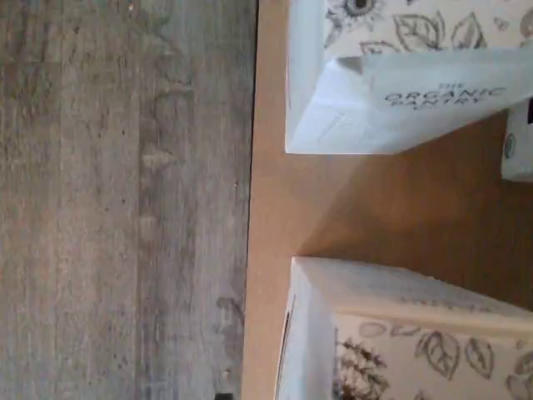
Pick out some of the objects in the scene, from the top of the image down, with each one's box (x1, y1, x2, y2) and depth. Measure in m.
1. small white box: [286, 0, 533, 154], 0.116 m
2. white floral box: [323, 0, 533, 57], 0.110 m
3. white floral box: [276, 258, 533, 400], 0.109 m

